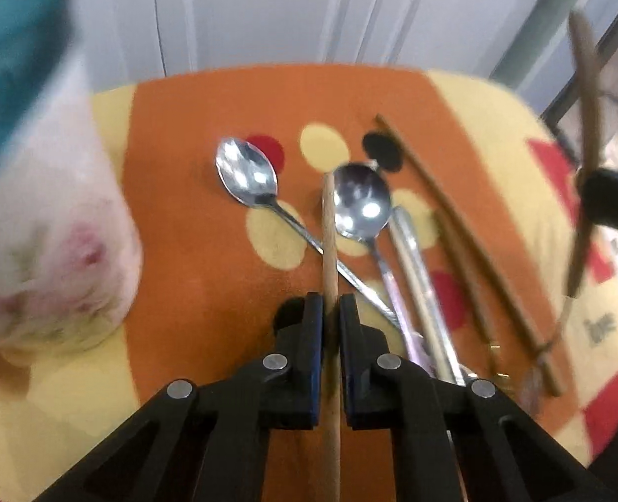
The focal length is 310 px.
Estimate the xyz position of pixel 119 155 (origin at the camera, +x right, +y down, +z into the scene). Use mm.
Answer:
(-127, -60, 167)

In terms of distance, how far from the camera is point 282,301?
0.484 feet

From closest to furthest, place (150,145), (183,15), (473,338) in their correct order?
(473,338), (150,145), (183,15)

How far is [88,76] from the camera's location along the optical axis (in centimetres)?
46.7

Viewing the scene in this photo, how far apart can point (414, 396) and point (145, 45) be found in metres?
0.702

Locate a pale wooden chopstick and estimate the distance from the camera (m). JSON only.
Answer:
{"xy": [328, 229], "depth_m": 0.150}

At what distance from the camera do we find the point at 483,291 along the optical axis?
16.4 centimetres

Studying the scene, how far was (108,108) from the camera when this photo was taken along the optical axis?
0.182 metres

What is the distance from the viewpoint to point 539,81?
0.571 meters

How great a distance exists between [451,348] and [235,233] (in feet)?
0.425

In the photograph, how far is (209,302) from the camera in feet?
0.466

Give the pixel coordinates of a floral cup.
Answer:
(49, 224)

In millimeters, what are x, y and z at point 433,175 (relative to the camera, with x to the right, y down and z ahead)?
(86, -52, 194)

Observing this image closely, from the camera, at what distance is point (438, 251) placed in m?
0.170

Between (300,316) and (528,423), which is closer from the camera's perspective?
(528,423)

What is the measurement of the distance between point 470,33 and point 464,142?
2.104ft

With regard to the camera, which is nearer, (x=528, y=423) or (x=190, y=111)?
(x=528, y=423)

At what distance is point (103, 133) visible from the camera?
0.566ft

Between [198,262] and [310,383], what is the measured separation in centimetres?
9.6
